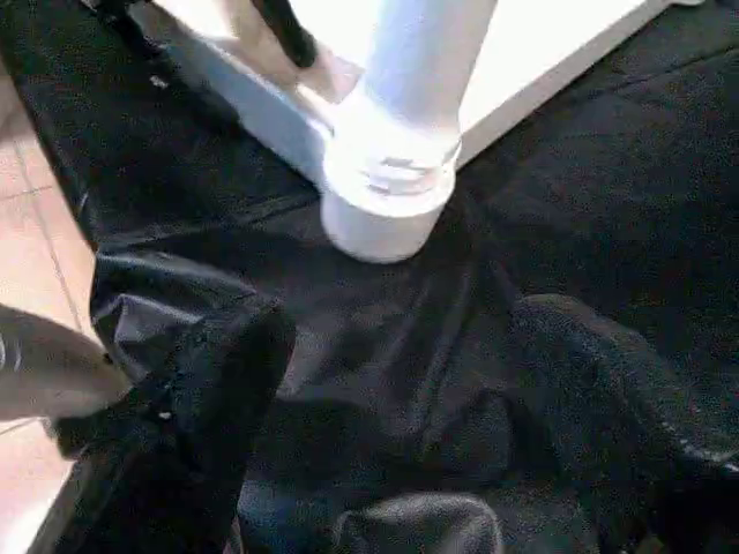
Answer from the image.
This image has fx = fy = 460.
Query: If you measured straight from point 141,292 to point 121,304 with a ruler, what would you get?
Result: 9 mm
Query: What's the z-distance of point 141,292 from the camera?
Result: 199 mm
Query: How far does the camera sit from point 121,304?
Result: 197 mm
